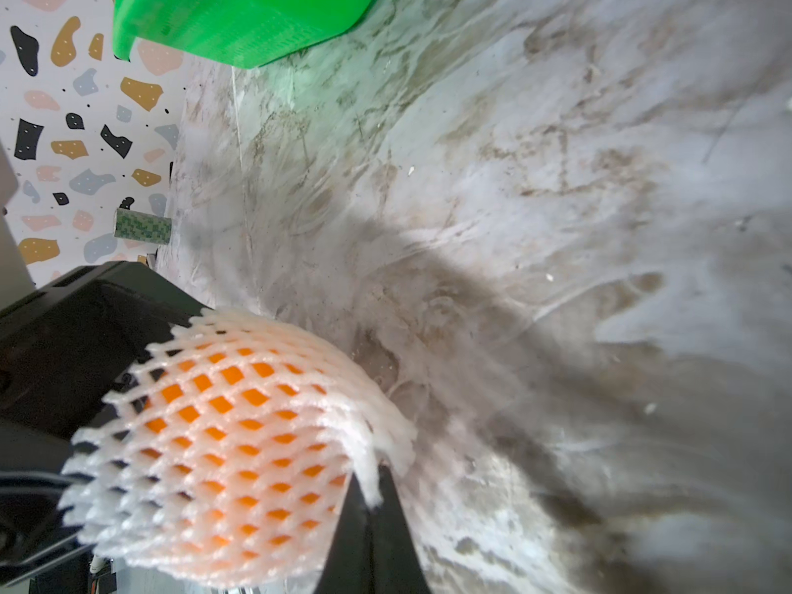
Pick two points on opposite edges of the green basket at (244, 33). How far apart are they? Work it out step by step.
True size: about 13.7 cm
Edges: (113, 34), (340, 34)
Apparent size = 340 - 113 = 227 px
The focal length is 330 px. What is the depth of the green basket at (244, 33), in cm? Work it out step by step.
Depth = focal length * true size / apparent size = 330 * 13.7 / 227 = 19.9 cm
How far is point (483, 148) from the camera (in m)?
0.124
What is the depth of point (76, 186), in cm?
53.0
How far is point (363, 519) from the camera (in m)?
0.073
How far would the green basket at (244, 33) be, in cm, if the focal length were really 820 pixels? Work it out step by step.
Depth = focal length * true size / apparent size = 820 * 13.7 / 227 = 49.5 cm
